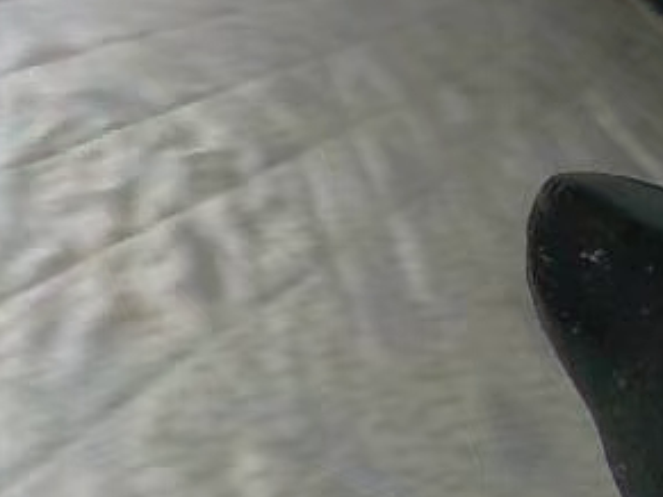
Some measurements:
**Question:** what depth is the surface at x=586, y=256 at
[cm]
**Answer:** roughly 9.8 cm

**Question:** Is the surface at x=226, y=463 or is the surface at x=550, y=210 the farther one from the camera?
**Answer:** the surface at x=226, y=463

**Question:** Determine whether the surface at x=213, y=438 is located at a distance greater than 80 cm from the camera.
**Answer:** no

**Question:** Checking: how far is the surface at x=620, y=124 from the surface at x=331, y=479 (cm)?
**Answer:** roughly 75.6 cm

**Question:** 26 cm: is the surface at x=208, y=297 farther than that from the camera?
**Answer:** yes

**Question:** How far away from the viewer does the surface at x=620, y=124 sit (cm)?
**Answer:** roughly 116.6 cm

